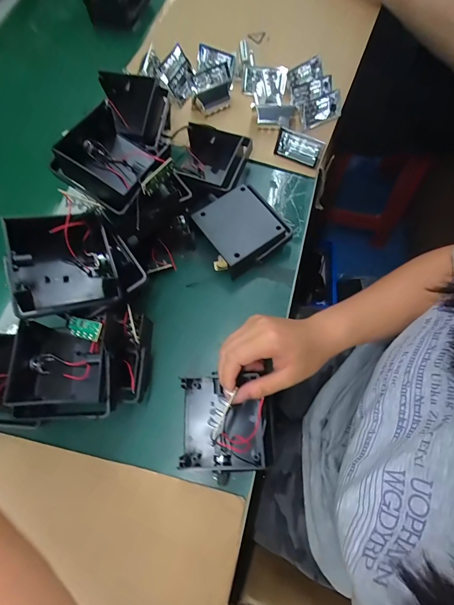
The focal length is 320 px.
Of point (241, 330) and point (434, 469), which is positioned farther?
point (241, 330)

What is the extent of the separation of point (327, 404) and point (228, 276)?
0.239 meters

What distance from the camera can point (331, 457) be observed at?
0.416 meters

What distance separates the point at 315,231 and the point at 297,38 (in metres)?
0.541

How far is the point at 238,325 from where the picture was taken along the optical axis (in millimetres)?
376

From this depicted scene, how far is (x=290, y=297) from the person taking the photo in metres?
0.384

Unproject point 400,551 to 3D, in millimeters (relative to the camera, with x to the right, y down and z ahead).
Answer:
(114, 163, 207)

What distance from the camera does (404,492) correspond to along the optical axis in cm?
23.5

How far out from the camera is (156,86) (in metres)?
0.416

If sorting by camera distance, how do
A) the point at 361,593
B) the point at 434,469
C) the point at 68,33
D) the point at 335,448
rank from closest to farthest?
the point at 361,593
the point at 434,469
the point at 335,448
the point at 68,33

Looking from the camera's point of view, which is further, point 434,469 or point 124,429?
point 124,429

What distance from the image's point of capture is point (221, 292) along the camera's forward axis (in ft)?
1.259

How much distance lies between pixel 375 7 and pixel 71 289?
2.327 feet

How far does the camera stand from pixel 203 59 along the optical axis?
0.527 meters

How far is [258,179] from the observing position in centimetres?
45.0

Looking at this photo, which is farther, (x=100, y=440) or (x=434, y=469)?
(x=100, y=440)

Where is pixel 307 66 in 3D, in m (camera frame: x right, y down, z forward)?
(0.125, -0.367, 0.491)

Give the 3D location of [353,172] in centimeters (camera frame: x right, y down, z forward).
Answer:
(42.7, -44.0, 106.8)

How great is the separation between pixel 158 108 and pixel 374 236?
88.9cm

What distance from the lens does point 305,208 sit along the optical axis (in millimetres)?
422

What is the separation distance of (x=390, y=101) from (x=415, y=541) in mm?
956

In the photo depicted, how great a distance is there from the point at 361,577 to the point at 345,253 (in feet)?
3.437

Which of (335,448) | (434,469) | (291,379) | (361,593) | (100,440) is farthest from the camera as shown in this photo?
(335,448)
